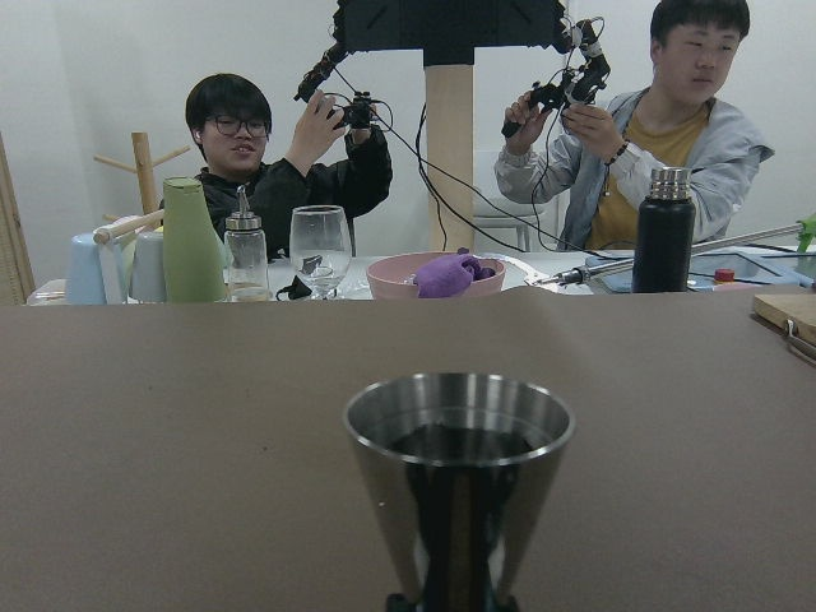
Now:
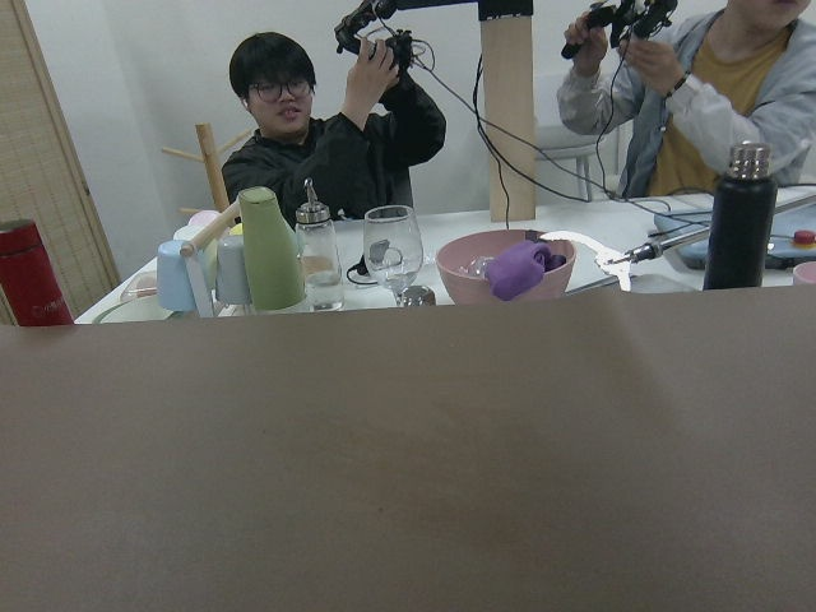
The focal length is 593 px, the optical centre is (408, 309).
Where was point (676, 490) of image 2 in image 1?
[588, 434]
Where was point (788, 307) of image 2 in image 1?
[706, 305]
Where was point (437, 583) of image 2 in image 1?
[317, 510]
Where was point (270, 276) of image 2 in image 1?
[188, 266]
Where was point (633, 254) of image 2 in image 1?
[561, 276]
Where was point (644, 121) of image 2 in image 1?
[581, 189]
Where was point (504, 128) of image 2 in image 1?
[443, 169]
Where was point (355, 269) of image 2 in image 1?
[285, 292]
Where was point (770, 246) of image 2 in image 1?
[693, 282]
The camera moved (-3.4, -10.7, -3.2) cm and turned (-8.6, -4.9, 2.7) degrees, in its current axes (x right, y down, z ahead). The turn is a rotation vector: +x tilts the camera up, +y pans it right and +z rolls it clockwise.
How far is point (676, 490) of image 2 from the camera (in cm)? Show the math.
In image 1: (588, 434)
Lens distortion: small
Corrected for the turn = (588, 434) rotated by (8.6, 4.9, -2.7) degrees = (645, 336)
Shift in y = 336 − 490 = -154 px
Pixels from centre = 336 − 309 = 27 px
Depth = (focal length × move down − pixels from centre × move ahead) / shift = (593 × (-10.7) − 27 × (-3.2)) / (-154) = (-6345.1 − (-86.4)) / (-154) = -6258.7 / (-154) = 40.6 cm
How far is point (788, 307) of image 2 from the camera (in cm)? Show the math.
In image 1: (706, 305)
Lens distortion: small
Corrected for the turn = (706, 305) rotated by (8.6, 4.9, -2.7) degrees = (775, 196)
Shift in y = 196 − 307 = -111 px
Pixels from centre = 196 − 309 = -113 px
Depth = (focal length × move down − pixels from centre × move ahead) / shift = (593 × (-10.7) − (-113) × (-3.2)) / (-111) = (-6345.1 − 361.6) / (-111) = -6706.7 / (-111) = 60.4 cm
